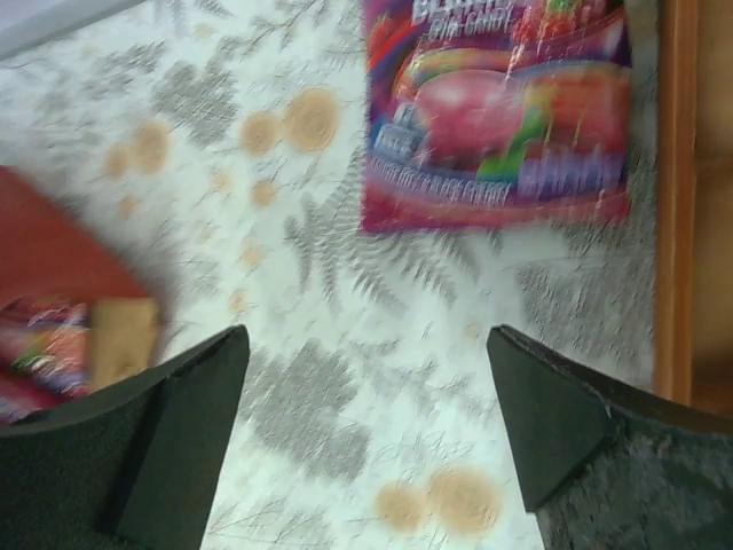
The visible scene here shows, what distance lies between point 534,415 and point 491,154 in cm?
13.1

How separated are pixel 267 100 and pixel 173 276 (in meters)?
0.147

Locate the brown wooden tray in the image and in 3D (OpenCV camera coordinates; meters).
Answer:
(676, 206), at (0.111, -0.027, 0.161)

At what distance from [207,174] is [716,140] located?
11.28 inches

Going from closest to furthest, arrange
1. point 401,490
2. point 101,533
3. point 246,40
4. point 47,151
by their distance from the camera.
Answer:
point 101,533, point 401,490, point 246,40, point 47,151

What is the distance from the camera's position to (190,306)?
0.329m

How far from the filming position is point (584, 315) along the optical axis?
213 millimetres

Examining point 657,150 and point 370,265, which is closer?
point 657,150

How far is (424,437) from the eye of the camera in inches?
9.95

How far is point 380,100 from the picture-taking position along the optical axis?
22.3 centimetres

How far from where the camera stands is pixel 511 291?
22.7 centimetres

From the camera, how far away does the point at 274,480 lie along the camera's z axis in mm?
303

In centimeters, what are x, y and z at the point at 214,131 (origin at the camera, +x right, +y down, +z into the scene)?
(-10.8, -10.3, 31.0)

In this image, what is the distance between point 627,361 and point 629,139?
101 millimetres

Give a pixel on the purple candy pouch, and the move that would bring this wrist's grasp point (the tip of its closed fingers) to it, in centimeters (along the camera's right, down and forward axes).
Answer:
(497,109), offset (5.7, -9.4, 4.9)

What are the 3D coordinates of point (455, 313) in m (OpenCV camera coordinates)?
(0.045, 0.018, 0.241)

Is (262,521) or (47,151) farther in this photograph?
(47,151)

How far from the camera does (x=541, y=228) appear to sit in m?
0.219

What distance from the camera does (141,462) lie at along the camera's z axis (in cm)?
8.1
